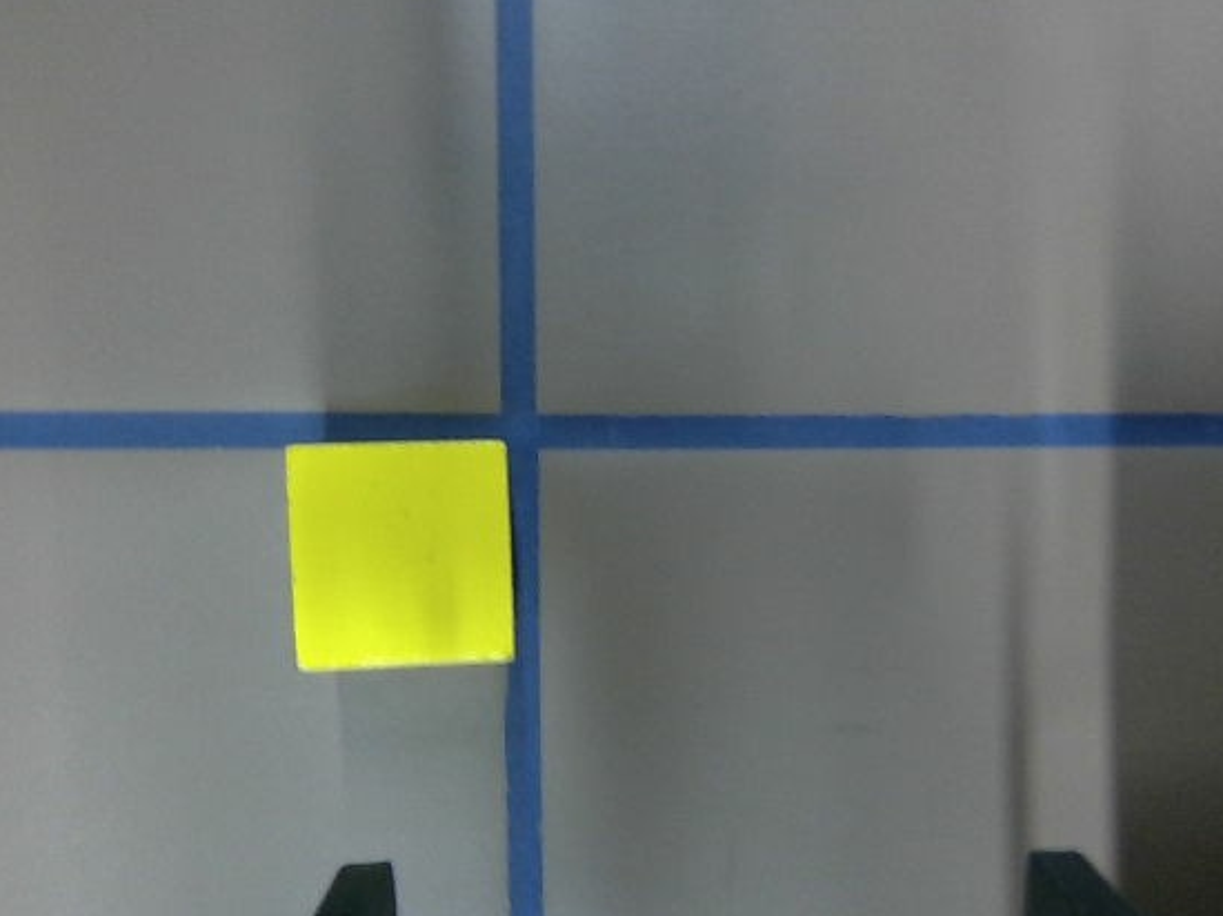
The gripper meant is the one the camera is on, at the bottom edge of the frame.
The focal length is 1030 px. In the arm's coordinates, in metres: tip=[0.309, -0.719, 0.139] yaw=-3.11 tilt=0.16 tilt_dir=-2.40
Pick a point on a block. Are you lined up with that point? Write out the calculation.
Block: pixel (399, 528)
Going straight down, the gripper lands at: (614, 710)
Gap right in the image ≈ -0.053 m
Gap up in the image ≈ 0.055 m
Image right, in the arm's axes = (cos(yaw), sin(yaw)) = (cos(-3.11), sin(-3.11)) = (-1.000, -0.032)
Image up, in the arm's axes = (-sin(yaw), cos(yaw)) = (0.032, -1.000)
Move = gap right × image right + gap up × image up = -0.053 × (-1.000, -0.032) + 0.055 × (0.032, -1.000) = (0.055, -0.053) m
New position = tip + move = (0.309, -0.719) + (0.055, -0.053) = (0.364, -0.772) m
Length of the move = √(0.055² + (-0.053)²) = 0.076 m
Lined up (within 0.02 m)? 0.076 ≥ 0.02, so no
